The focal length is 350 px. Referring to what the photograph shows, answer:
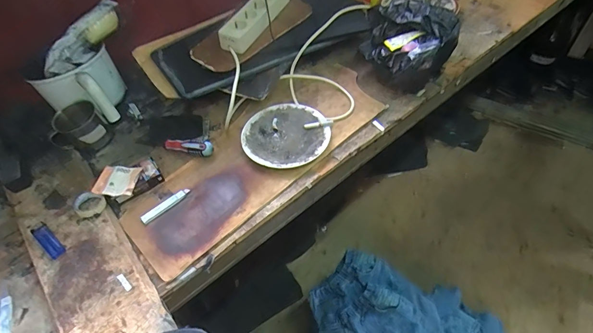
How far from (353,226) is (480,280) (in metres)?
0.496

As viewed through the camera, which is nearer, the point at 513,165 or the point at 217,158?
the point at 217,158

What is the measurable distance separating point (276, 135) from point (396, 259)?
90.6 centimetres

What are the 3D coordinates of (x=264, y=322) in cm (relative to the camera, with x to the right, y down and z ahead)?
(-11.2, 55.0, 123.4)

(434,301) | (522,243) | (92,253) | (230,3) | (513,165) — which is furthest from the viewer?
(513,165)

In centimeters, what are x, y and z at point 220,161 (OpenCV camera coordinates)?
(-14.8, -0.9, 68.1)

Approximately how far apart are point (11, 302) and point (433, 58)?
83.3cm

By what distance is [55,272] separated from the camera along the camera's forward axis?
541mm

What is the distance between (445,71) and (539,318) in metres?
0.956

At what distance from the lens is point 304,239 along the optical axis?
1.338m

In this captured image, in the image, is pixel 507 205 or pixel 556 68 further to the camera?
pixel 556 68

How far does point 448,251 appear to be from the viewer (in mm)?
1361

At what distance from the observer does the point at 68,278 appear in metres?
0.537

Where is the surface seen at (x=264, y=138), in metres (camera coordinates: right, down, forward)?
(-0.064, -0.056, 0.703)

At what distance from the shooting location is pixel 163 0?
2.782ft

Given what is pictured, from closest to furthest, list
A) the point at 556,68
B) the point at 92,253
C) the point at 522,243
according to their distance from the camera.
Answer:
the point at 92,253, the point at 522,243, the point at 556,68

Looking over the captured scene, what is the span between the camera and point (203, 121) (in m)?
0.748

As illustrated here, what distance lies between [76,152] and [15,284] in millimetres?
258

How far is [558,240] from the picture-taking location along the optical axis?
1.331 meters

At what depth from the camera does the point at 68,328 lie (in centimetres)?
49.0

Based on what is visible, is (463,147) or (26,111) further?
(463,147)

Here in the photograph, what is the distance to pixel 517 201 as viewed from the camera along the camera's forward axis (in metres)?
1.449

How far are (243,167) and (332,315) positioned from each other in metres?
0.605
